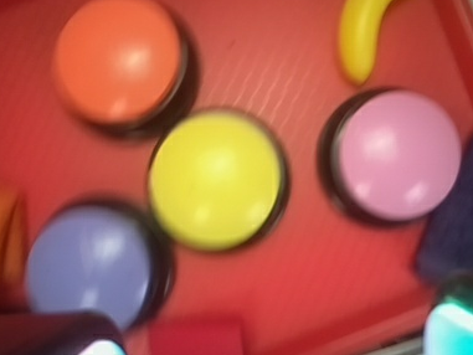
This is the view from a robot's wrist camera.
Q1. Were the photo reflected across its horizontal midline, where would the pink button at column 397, row 154 end up, right or left?
A1. right

Q2. Cropping away the half of the image without the pink button at column 397, row 154, which half would be kept, right or left?
A2. right

